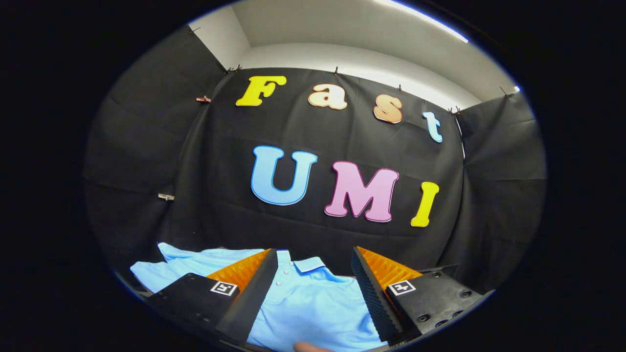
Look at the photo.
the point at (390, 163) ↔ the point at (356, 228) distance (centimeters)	45.3
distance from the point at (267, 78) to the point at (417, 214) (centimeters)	151.6
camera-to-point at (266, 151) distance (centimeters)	82.0
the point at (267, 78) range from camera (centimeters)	92.6
